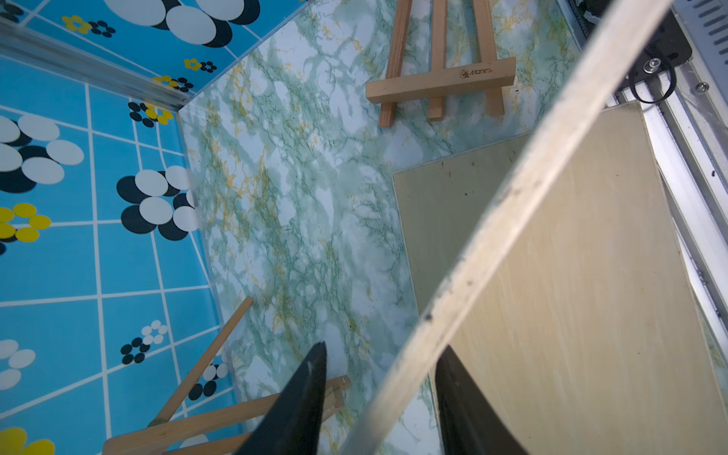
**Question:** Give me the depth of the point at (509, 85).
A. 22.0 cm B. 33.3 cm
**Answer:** B

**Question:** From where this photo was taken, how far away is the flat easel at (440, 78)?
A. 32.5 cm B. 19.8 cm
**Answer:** A

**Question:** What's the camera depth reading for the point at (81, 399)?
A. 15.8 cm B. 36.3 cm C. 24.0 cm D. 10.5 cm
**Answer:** B

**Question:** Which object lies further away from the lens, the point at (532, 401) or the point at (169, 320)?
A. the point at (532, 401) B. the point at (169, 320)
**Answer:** B

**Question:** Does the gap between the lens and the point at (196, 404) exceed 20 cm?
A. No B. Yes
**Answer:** B

